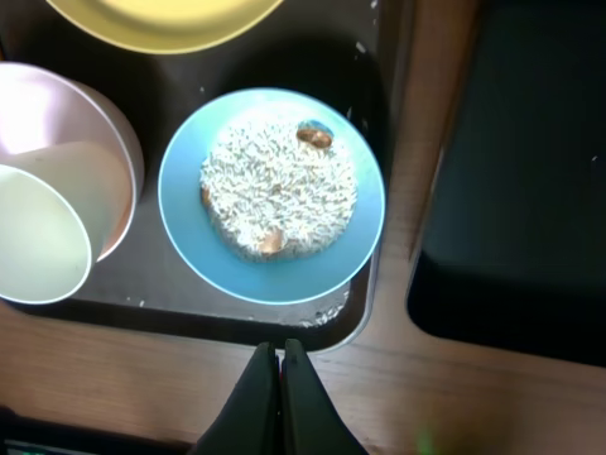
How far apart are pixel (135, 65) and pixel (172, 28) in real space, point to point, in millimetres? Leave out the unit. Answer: 35
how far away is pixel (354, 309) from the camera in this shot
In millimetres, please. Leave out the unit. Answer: 285
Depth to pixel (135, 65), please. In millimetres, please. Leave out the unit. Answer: 235
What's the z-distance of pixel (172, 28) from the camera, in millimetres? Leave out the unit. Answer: 218
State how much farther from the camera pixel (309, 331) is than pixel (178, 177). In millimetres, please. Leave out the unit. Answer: 74
